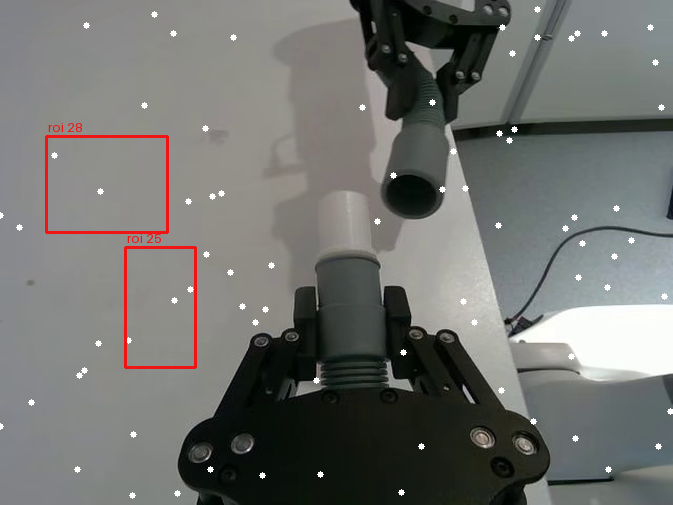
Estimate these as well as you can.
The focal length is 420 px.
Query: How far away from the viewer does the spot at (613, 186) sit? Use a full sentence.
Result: The camera depth at the spot at (613, 186) is 1240 mm.
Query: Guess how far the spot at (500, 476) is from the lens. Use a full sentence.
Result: The range from the camera to the spot at (500, 476) is 94 mm.
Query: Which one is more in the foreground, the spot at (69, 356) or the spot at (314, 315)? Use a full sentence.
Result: Between the spot at (314, 315) and the spot at (69, 356), the nearer to the camera turns out to be the spot at (314, 315).
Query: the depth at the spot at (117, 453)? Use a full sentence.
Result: Measured from the camera, the spot at (117, 453) is 248 mm away.
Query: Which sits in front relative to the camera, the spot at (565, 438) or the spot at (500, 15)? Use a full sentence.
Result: Looking at the spot at (565, 438) and the spot at (500, 15), what sits nearer the lens is the spot at (500, 15).
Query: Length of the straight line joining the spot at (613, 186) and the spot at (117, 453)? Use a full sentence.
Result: The distance of the spot at (613, 186) from the spot at (117, 453) is about 1428 mm.
